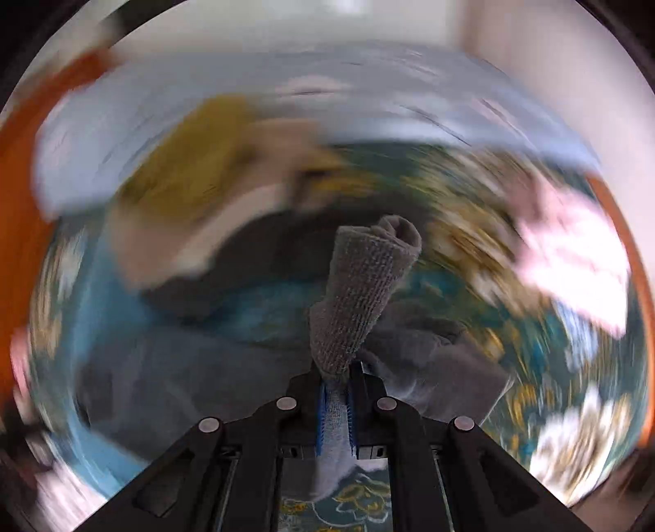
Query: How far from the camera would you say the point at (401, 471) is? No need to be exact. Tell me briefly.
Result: Around 45 mm.
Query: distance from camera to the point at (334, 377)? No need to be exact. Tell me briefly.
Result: Estimated at 100 mm.
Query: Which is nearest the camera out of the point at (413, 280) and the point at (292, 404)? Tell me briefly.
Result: Closer: the point at (292, 404)
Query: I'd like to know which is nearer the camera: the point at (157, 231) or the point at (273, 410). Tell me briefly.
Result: Going with the point at (273, 410).
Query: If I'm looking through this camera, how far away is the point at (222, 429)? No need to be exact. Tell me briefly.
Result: 61 mm.
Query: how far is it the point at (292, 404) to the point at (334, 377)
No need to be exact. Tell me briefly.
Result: Straight line: 29 mm.
